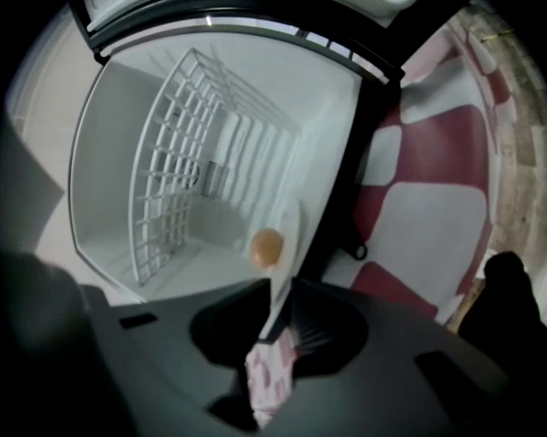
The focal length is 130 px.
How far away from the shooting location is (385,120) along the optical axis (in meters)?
0.10

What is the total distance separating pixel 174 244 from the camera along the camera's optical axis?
250mm

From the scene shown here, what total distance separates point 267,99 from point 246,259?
0.35 m

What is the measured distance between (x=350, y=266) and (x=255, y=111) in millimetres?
322

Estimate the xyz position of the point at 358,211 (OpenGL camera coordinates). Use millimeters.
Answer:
(91, 7, -126)

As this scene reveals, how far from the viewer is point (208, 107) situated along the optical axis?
0.630 feet

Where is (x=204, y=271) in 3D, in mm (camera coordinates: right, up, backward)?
(-139, -107, -240)

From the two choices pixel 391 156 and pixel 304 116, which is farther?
pixel 304 116

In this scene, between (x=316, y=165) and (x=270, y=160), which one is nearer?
(x=316, y=165)

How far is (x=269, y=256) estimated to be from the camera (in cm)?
15.7

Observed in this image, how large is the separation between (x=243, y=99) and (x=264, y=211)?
0.24 meters

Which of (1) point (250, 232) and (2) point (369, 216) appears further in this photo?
(1) point (250, 232)

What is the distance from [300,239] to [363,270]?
6.7cm

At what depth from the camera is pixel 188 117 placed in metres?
0.25

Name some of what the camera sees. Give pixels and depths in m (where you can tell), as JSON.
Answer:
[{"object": "egg", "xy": [267, 246], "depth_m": 0.158}, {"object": "wire shelf", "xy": [179, 169]}]

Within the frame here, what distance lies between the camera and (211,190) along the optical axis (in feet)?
1.01

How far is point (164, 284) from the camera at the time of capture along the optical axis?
173 millimetres

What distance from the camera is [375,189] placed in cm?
11.1
